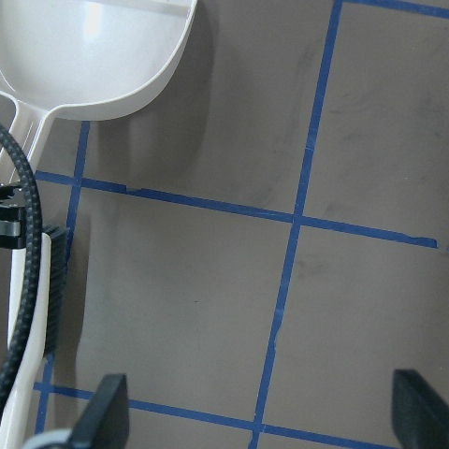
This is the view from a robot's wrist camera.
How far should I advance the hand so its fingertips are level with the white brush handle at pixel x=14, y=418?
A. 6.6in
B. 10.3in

B. 10.3in

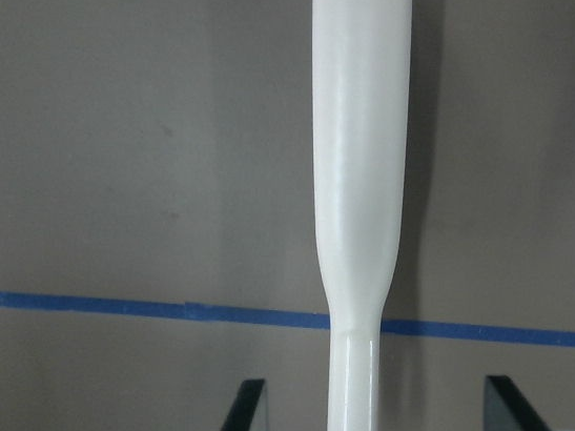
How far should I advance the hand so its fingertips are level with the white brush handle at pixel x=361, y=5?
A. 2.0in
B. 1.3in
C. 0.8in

B. 1.3in

